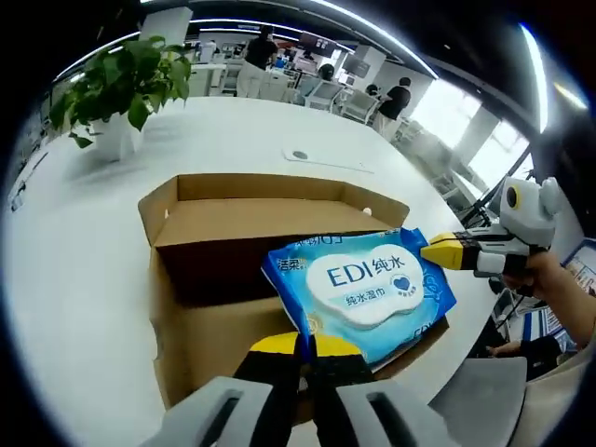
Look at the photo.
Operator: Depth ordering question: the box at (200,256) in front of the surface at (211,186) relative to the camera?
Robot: Yes
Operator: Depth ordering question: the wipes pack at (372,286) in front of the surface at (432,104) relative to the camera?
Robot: Yes
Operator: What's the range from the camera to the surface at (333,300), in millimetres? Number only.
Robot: 132
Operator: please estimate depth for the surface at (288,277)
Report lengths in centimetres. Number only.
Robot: 14.4
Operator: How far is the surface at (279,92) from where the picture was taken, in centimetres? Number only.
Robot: 218.8
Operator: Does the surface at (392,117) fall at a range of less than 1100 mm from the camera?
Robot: No
